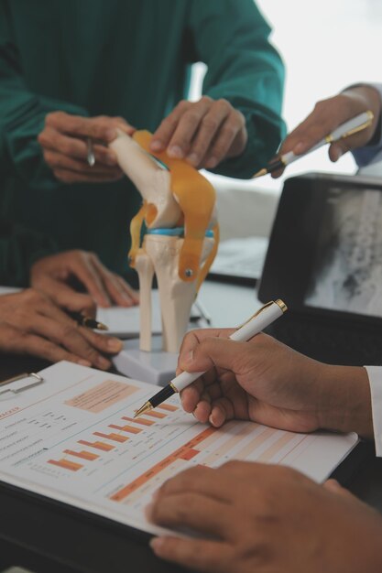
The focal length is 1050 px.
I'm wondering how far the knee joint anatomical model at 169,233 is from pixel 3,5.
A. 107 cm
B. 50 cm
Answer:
B
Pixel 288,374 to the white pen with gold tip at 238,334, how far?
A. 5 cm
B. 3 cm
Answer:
A
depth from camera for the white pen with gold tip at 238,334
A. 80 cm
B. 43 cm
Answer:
A
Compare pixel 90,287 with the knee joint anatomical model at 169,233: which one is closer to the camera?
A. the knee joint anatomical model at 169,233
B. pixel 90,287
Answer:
A
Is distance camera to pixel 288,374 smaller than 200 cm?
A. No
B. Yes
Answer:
B
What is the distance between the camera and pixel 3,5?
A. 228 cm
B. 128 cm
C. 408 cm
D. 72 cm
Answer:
B
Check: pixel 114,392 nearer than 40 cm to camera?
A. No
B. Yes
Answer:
A
